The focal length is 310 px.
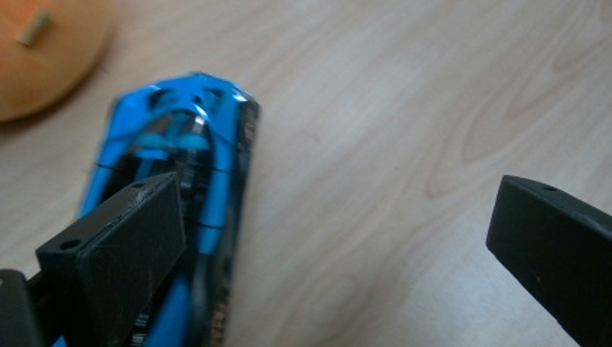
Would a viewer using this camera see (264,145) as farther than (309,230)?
Yes

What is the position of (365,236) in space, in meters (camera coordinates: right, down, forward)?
(0.028, 0.029, 0.148)

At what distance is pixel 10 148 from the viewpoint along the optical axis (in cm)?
17.8

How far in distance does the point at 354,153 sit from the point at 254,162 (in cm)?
5.3

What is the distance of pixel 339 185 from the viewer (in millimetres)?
159

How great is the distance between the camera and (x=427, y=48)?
0.198 m

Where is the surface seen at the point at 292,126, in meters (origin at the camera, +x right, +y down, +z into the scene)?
(-0.008, -0.026, 0.176)

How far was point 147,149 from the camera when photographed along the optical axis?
0.443 feet

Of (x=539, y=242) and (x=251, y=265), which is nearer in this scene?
(x=539, y=242)

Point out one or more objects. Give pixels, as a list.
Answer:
- car (179, 180)

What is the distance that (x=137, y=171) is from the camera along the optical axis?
0.410 feet

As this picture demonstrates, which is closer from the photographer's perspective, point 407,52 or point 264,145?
point 264,145

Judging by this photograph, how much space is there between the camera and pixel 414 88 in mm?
184

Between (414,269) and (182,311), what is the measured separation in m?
0.098

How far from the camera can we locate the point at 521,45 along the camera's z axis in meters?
0.196

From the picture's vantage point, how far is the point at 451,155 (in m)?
0.164

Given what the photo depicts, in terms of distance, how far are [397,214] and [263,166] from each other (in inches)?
2.84

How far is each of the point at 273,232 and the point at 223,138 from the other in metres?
0.050
